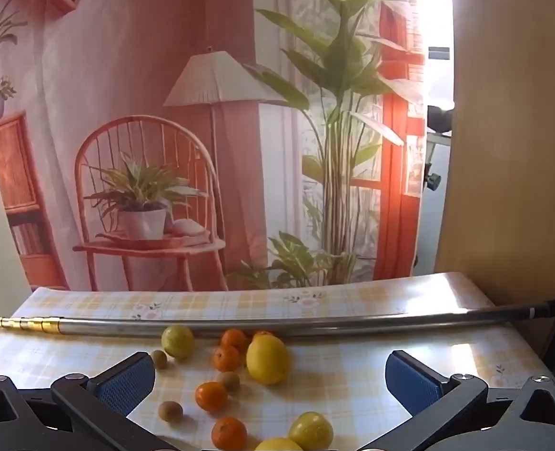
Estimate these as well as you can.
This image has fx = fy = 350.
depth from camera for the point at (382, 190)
83 centimetres.
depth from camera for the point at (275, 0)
68 centimetres.
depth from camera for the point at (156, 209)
89 centimetres.
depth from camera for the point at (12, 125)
80 centimetres.
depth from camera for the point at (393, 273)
89 centimetres.
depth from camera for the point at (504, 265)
60 centimetres.
